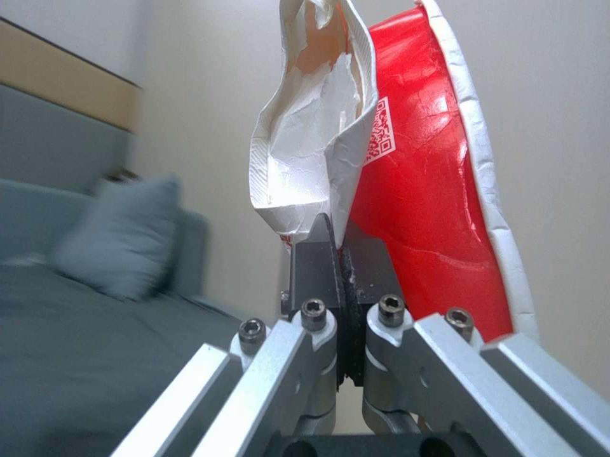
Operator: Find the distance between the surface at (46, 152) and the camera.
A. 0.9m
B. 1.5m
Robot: B
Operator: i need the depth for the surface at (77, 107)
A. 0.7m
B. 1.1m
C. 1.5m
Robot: C
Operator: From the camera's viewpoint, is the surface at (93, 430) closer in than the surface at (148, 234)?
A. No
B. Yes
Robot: B
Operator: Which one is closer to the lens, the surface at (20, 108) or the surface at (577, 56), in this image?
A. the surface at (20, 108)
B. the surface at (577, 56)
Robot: B
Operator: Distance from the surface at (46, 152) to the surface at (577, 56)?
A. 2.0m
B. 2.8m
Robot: A
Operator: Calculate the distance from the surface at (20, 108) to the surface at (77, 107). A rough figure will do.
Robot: 0.2m
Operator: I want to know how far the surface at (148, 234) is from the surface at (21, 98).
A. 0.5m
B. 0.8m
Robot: B
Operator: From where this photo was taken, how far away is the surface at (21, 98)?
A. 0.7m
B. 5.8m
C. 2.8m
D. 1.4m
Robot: D
